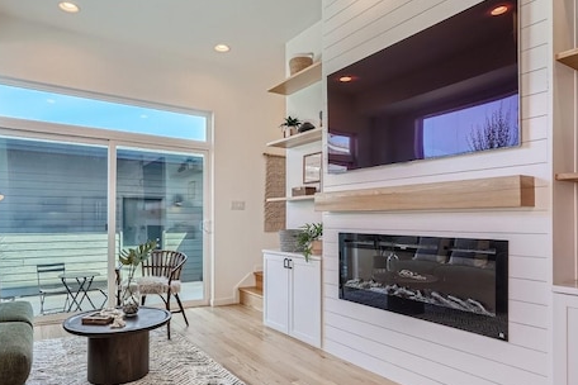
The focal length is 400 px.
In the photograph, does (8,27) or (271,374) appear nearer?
(271,374)

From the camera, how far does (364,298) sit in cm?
307

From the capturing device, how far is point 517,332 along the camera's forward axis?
2.18m

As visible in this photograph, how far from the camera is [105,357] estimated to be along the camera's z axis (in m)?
2.64

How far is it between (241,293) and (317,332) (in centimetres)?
206

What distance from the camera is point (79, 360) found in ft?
10.2

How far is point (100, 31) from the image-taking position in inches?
174

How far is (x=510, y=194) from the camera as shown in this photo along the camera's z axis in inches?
84.8

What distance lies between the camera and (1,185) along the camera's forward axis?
162 inches

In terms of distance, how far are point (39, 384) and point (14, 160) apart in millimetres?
2599

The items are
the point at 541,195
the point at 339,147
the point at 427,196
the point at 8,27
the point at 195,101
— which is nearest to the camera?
the point at 541,195

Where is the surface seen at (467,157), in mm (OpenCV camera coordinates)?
(1086, -210, 2526)

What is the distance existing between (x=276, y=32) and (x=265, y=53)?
624 mm

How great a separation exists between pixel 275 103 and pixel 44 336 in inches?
160

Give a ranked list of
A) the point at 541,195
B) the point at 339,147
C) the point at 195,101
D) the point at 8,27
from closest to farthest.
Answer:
the point at 541,195 < the point at 339,147 < the point at 8,27 < the point at 195,101

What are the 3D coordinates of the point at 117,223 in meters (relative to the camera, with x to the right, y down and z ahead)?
(-2.05, 0.37, 4.69)

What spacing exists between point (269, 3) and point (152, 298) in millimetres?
3699

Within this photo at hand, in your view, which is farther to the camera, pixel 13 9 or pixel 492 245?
pixel 13 9

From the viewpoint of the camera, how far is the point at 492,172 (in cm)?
239

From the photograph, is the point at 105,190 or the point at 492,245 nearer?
the point at 492,245

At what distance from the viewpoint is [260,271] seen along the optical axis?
5617 mm

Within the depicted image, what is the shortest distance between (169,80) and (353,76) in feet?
9.02

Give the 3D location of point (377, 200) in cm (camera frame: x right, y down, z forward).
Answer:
(63, 6, 291)
